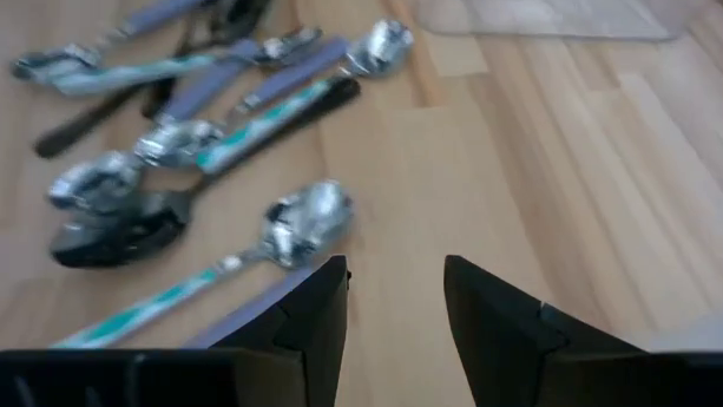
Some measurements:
Question: Which sits closer to the camera, the point at (190, 315) or the point at (560, 217), in this frame?
Answer: The point at (190, 315).

Question: Camera-to-point at (510, 83) range, in inches? Roughly is fine. Spell it out.
Answer: Eleven inches.

Question: Please tell me the depth of the point at (715, 105) as seen from the camera. Report lengths in inches. Roughly is fine. Spell it out.
Answer: Eleven inches.

Question: Please determine whether the point at (432, 64) is closer to the camera than the point at (381, 179). Answer yes or no.
Answer: No.

Question: dist the point at (560, 217) to the point at (488, 174), in inches? Roughly is fine. Spell it out.
Answer: Two inches.

